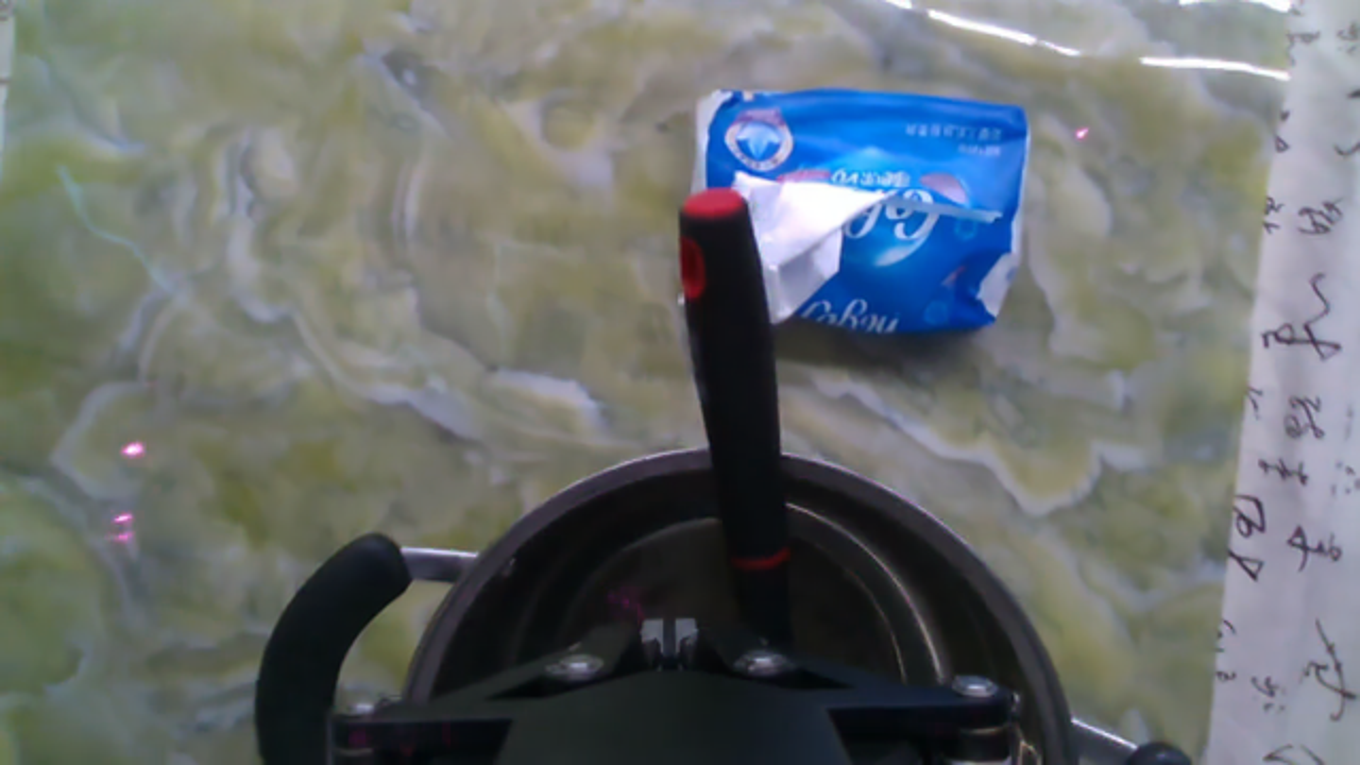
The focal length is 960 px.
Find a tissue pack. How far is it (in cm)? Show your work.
Position in the image: (889, 168)
Edges: (850, 329), (865, 91)
Apparent span = sqrt((865 - 850)^2 + (329 - 91)^2) = 238 px
Physical span: about 10.7 cm
Depth = focal length * physical span / apparent span = 960 * 10.7 / 238 = 43.2 cm
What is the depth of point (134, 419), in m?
0.466
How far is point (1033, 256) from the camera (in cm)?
46.0
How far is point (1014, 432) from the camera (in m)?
0.460
